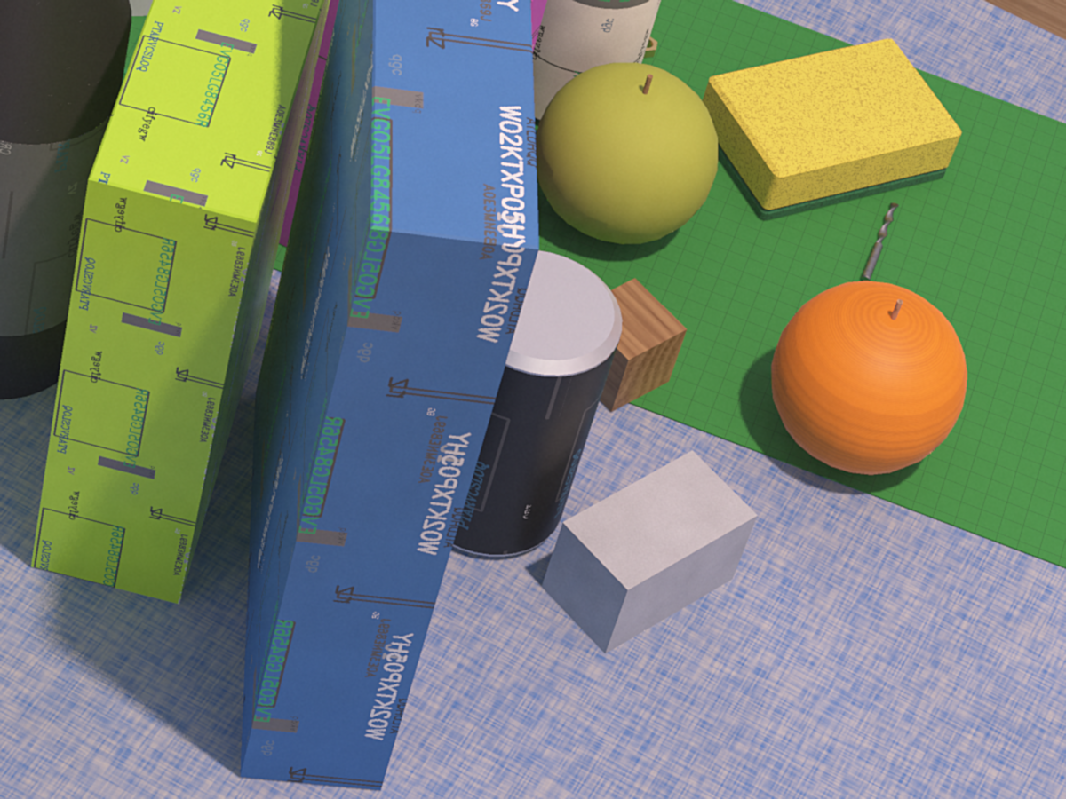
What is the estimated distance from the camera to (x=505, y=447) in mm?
1372

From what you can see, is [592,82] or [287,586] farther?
[592,82]

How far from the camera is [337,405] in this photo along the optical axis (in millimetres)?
1169

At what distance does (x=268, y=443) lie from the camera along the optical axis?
137.3 centimetres

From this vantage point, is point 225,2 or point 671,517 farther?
point 671,517

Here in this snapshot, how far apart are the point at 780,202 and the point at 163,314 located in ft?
1.352

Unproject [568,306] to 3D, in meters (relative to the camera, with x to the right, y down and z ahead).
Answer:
(0.014, -0.036, 1.360)

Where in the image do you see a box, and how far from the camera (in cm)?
(172, 285), 124.7 cm

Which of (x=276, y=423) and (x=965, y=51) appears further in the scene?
(x=965, y=51)

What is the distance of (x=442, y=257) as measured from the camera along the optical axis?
1116 mm

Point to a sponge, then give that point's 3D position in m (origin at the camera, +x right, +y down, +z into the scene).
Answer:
(829, 128), at (0.136, -0.125, 1.593)

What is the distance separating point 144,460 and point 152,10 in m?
0.172

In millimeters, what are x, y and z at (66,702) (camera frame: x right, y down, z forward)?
(-180, 117, 1339)

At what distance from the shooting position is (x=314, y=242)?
1283 mm

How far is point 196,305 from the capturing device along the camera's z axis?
125.2 cm

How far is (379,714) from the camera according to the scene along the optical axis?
1.303 m

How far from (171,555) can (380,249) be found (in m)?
0.284

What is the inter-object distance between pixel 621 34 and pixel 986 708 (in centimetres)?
35.1

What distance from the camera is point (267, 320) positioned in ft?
4.888
